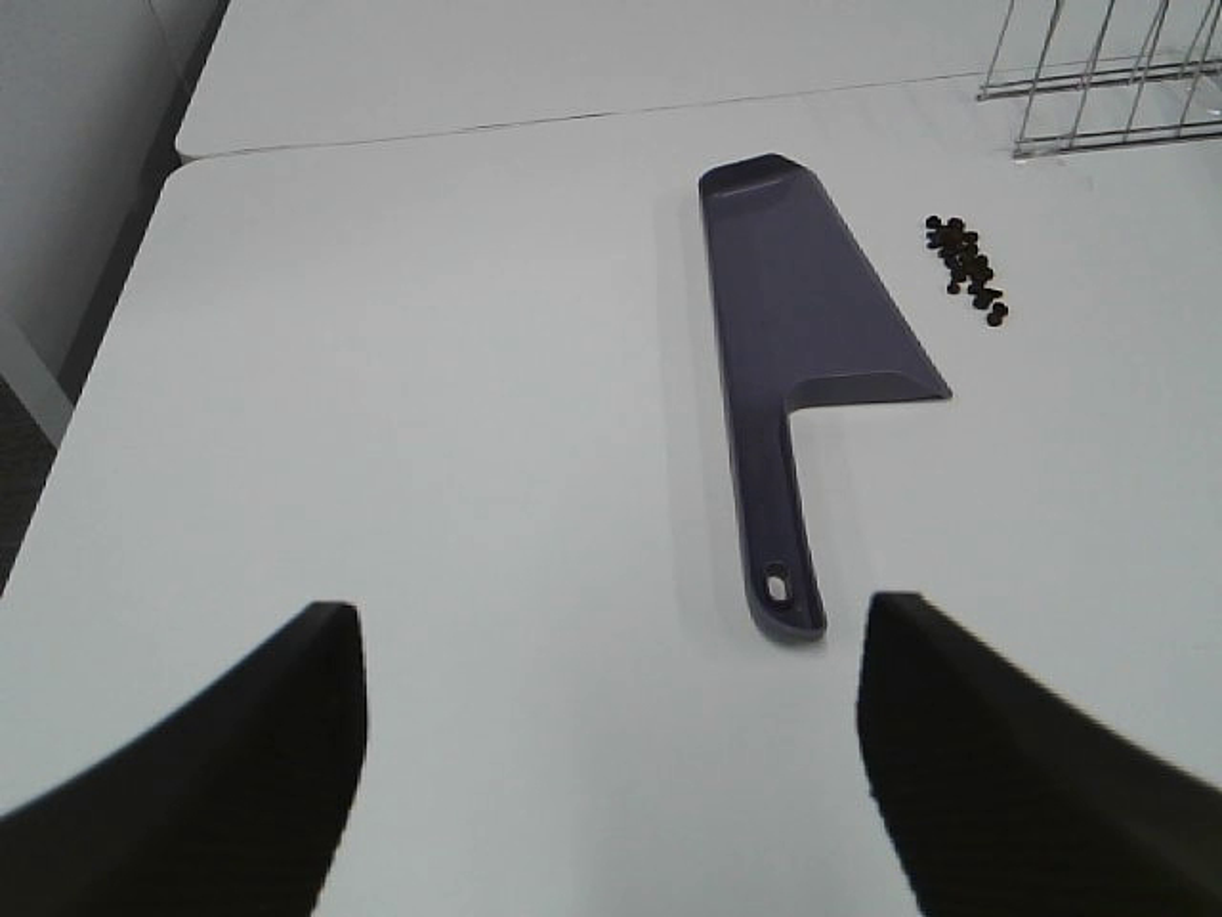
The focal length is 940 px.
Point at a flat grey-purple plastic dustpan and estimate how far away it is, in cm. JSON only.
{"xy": [812, 308], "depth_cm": 50.0}
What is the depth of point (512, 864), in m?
0.33
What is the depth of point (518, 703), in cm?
37.2
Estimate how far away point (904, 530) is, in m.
0.41
